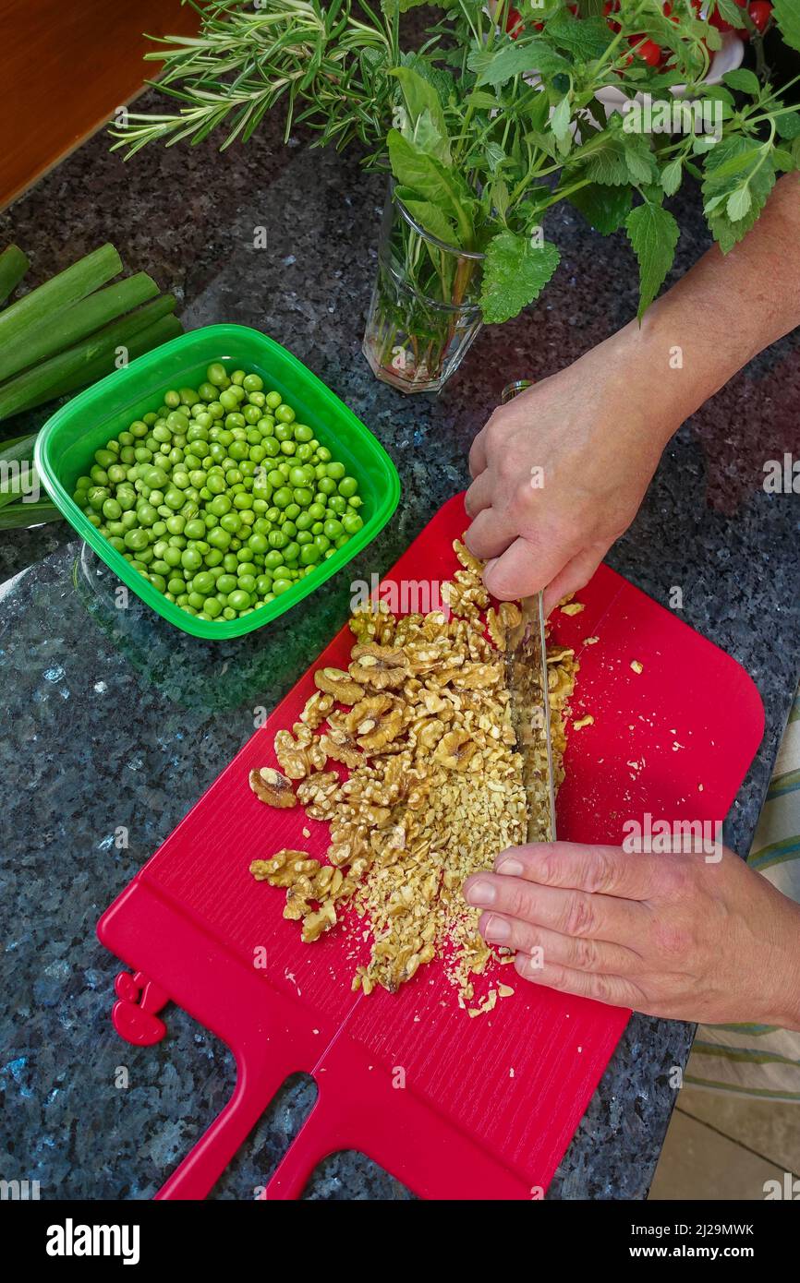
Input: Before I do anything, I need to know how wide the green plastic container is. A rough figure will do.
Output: 17cm
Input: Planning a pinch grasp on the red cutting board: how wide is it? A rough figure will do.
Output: 26cm
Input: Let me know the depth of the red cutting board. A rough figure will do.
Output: 71cm
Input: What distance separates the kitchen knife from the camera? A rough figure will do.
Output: 75cm
